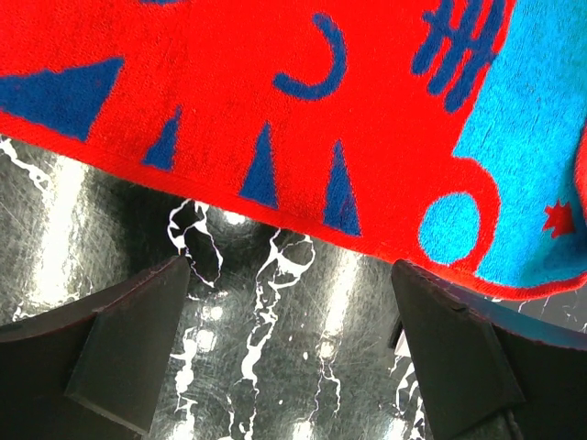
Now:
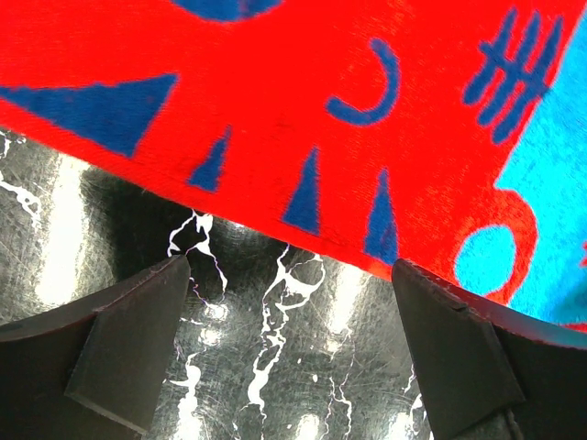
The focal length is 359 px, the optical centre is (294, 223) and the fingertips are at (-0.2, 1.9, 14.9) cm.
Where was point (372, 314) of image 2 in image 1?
[360, 295]
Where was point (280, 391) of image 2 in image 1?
[272, 367]
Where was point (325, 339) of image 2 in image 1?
[315, 318]
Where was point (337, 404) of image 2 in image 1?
[326, 382]
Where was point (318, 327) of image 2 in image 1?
[309, 306]
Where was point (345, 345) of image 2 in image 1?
[334, 324]
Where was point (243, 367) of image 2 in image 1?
[237, 342]
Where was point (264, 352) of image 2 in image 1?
[257, 329]
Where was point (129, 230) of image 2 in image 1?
[132, 208]
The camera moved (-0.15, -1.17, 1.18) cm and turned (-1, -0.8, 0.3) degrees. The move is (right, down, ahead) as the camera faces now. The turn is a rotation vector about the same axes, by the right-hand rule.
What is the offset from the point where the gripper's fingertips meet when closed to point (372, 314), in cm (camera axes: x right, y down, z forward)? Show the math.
Match in image 1: (360, 295)
Lens distortion: small
Corrected for the turn = (360, 295) rotated by (1, 0.8, -0.3) degrees = (365, 288)
Parallax in y = 288 - 314 = -26 px
Pixels from centre = 288 - 223 = 65 px
Depth = (focal length × move down - pixels from centre × move ahead) / parallax = (359 × (-1.17) - 65 × 1.18) / (-26) = (-420.03 - 76.7) / (-26) = -496.73 / (-26) = 19.1 cm
Right of the camera = (x - centre x) × depth / focal length = (372 - 294) × 19.1 / 359 = 4.1 cm
Down from the camera = (y - centre y) × depth / focal length = (314 - 223) × 19.1 / 359 = 4.8 cm
From the fingertips = (right, down, depth) - fingertips = (4.1, 4.8, 19.1) - (-0.2, 1.9, 14.9) = (4.3, 2.9, 4.2) cm
Is that point where the fingertips would close? no
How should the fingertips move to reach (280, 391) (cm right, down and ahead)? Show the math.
Match in image 1: (272, 367)
Lens distortion: small
Corrected for the turn = (272, 367) rotated by (1, 0.8, -0.3) degrees = (278, 360)
Parallax in y = 360 - 391 = -31 px
Pixels from centre = 360 - 223 = 137 px
Depth = (focal length × move down - pixels from centre × move ahead) / parallax = (359 × (-1.17) - 137 × 1.18) / (-31) = (-420.03 - 161.66) / (-31) = -581.69 / (-31) = 18.8 cm
Right of the camera = (x - centre x) × depth / focal length = (280 - 294) × 18.8 / 359 = -0.7 cm
Down from the camera = (y - centre y) × depth / focal length = (391 - 223) × 18.8 / 359 = 8.8 cm
From the fingertips = (right, down, depth) - fingertips = (-0.7, 8.8, 18.8) - (-0.2, 1.9, 14.9) = (-0.5, 6.9, 3.9) cm
Is that point where the fingertips would close? no
